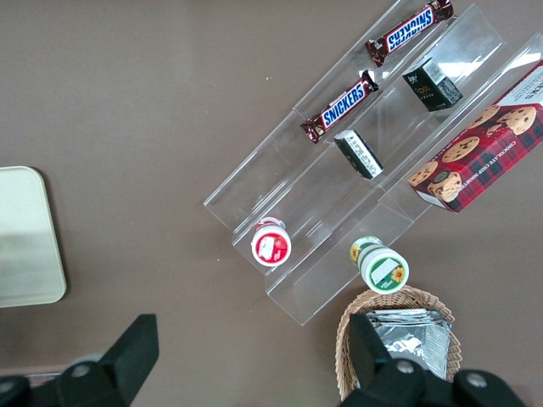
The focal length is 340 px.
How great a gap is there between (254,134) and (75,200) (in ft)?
1.096

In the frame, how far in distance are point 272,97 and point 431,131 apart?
0.269 m

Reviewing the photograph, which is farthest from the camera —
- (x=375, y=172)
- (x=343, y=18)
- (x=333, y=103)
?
(x=343, y=18)

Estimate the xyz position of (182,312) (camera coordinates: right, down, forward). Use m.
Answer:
(-0.175, 0.209, 0.631)

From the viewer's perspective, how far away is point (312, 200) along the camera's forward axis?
1.981ft

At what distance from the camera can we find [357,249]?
46.0cm

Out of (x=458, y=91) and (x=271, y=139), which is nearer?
(x=458, y=91)

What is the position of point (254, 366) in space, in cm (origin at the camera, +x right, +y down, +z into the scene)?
(-4.4, 32.0, 65.2)

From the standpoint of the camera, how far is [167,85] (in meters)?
0.562

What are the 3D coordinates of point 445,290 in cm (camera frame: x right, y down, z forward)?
(31.6, 16.8, 63.5)

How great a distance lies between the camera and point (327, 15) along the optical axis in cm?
55.3

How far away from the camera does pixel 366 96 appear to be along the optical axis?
1.667ft

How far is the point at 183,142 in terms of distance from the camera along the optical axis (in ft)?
1.898

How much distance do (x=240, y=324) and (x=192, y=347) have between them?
0.337 ft

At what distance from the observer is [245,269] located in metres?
0.622

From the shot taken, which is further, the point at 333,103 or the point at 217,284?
the point at 217,284

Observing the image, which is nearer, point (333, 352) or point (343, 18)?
point (343, 18)

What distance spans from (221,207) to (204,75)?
0.740ft

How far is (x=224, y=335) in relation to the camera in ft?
2.098

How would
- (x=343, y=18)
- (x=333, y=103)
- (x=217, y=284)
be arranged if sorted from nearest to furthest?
(x=333, y=103), (x=343, y=18), (x=217, y=284)

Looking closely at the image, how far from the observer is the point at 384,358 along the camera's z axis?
0.350 feet

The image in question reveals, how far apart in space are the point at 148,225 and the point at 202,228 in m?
0.094

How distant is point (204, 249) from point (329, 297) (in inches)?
9.35
